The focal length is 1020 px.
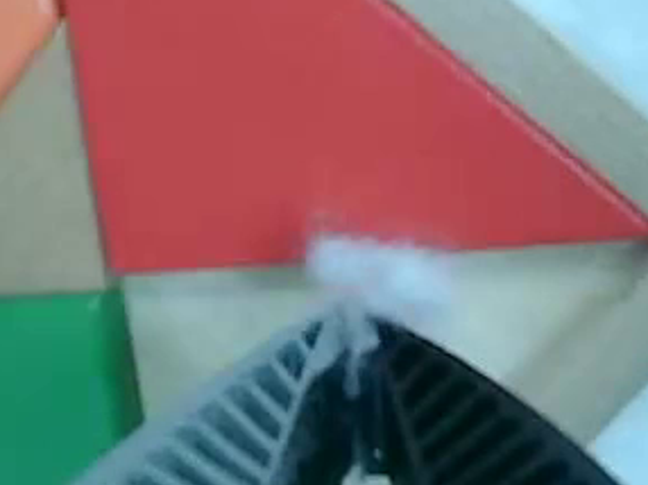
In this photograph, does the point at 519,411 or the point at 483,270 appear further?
the point at 483,270

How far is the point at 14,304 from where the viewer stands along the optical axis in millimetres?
143

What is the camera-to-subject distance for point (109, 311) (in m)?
0.14

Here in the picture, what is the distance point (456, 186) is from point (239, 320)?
0.119ft

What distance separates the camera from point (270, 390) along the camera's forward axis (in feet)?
0.37

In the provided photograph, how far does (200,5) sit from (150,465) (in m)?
0.06

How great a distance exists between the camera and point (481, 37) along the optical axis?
0.394 feet

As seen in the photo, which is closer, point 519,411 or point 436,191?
point 519,411

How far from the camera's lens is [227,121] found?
12.9cm

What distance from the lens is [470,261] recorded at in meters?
0.13

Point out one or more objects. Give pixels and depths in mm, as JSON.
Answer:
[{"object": "red triangle", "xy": [279, 66], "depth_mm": 126}]

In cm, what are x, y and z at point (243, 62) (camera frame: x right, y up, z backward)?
(-1.0, 2.2, -12.7)

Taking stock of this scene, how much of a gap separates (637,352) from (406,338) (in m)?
0.03

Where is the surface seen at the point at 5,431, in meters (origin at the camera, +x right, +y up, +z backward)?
(-0.044, -0.026, -0.149)

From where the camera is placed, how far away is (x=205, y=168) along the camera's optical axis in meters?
0.13

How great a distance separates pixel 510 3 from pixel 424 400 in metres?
0.05

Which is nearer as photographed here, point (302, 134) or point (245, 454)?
point (245, 454)

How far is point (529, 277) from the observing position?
0.13 metres
